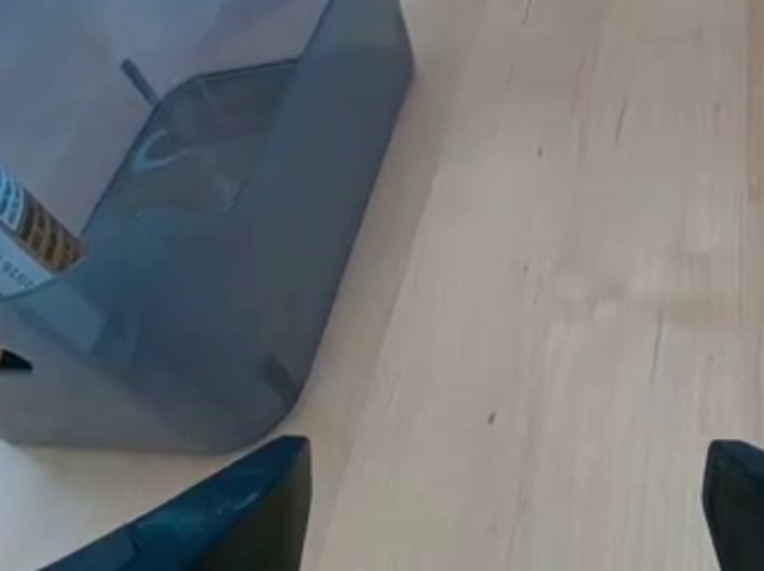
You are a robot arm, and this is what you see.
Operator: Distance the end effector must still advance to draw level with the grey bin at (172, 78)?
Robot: About 0.248m, forward only.
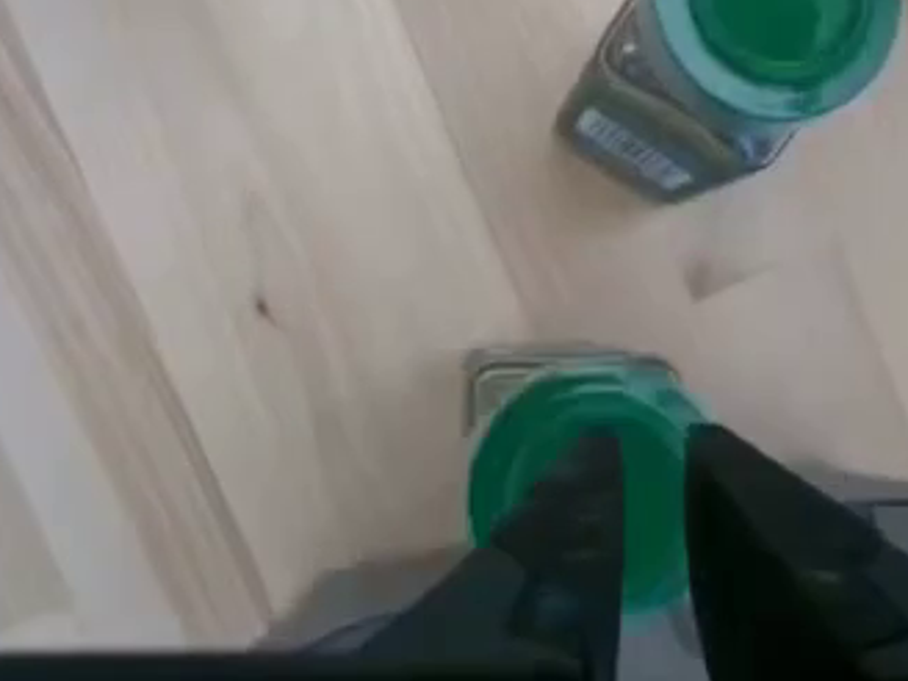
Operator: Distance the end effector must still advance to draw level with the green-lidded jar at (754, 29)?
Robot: About 0.062m, forward only.
